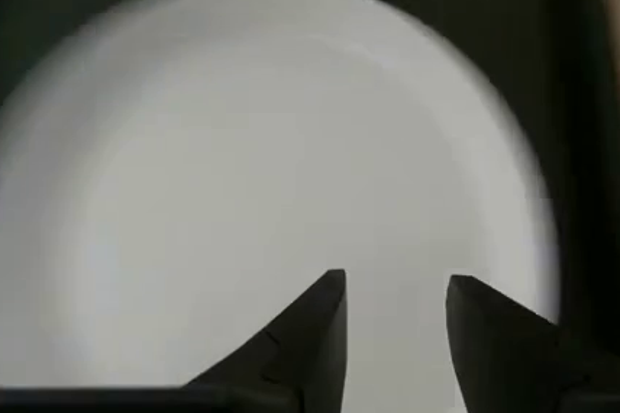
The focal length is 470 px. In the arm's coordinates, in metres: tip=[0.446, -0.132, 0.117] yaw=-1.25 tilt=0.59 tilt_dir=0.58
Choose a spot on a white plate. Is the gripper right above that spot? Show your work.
White plate: pixel (255, 139)
Going straight down, the gripper lands at: (417, 301)
Offset right in the image ≈ -0.078 m
Offset up in the image ≈ 0.080 m
Image right, in the arm's axes = (cos(yaw), sin(yaw)) = (cos(-1.25), sin(-1.25)) = (0.315, -0.949)
Image up, in the arm's axes = (-sin(yaw), cos(yaw)) = (0.949, 0.315)
Move = offset right · image right + offset up · image up = -0.078 · (0.315, -0.949) + 0.080 · (0.949, 0.315) = (0.051, 0.099) m
Target = tip + move = (0.446, -0.132) + (0.051, 0.099) = (0.497, -0.033) m
Length of the move = √(0.051² + 0.099²) = 0.111 m
Lined up (within 0.02 m)? 0.111 ≥ 0.02, so no
